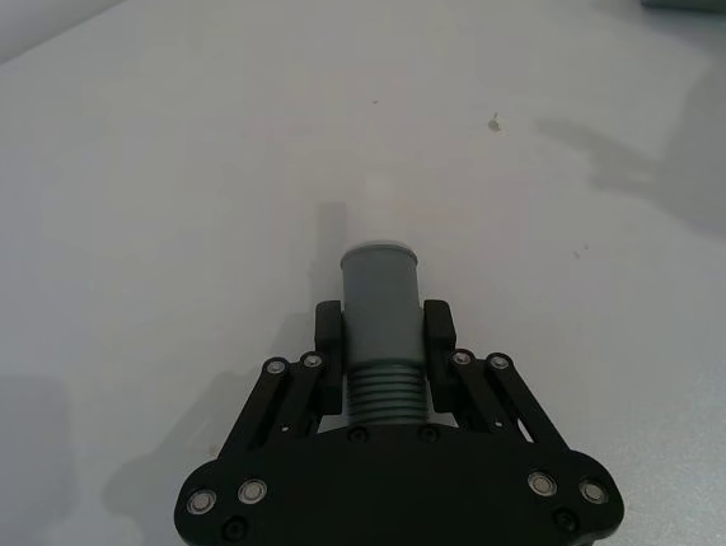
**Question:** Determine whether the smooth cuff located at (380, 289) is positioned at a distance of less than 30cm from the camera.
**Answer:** Yes

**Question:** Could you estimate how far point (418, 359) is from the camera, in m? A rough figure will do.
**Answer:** About 0.13m

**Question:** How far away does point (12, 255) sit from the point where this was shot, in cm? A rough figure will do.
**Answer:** About 17cm

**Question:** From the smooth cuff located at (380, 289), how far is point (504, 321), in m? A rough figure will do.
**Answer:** About 0.05m

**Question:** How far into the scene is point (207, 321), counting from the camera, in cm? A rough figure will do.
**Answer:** About 16cm

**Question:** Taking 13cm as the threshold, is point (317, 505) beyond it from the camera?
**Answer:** No

